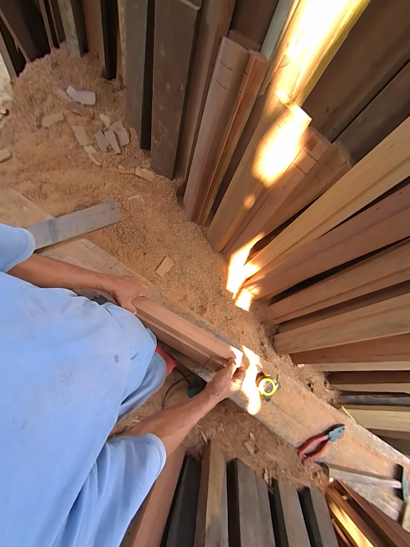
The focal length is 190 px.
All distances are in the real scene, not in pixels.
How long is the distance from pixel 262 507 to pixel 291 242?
1256mm

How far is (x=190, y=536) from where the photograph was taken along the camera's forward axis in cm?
73.9

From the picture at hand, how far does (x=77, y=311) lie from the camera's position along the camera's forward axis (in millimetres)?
333

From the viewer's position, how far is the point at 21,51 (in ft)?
2.921

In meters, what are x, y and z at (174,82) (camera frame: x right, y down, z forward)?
(-0.107, -0.669, 0.665)

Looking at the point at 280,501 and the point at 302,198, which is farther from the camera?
the point at 280,501

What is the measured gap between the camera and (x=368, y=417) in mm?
967

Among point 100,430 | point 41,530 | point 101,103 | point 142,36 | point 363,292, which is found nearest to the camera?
point 41,530

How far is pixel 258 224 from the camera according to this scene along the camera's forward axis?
795 millimetres

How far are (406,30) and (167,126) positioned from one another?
712mm

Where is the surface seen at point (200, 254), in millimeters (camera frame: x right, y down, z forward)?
(-22, -102, 1007)

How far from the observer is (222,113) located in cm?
67.0

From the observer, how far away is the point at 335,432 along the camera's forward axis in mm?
635

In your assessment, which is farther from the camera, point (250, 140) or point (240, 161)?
point (240, 161)

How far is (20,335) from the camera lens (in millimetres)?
211

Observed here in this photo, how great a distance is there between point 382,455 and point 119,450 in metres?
0.865

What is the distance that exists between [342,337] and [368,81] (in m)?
0.771

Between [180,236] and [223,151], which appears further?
[180,236]

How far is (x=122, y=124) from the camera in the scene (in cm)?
90.6

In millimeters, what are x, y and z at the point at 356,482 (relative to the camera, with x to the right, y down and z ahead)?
(478, 658, 597)

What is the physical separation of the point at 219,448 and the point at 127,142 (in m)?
1.698

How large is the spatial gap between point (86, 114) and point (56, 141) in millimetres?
191

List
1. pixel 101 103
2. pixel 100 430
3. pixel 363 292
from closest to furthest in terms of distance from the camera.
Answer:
1. pixel 100 430
2. pixel 363 292
3. pixel 101 103
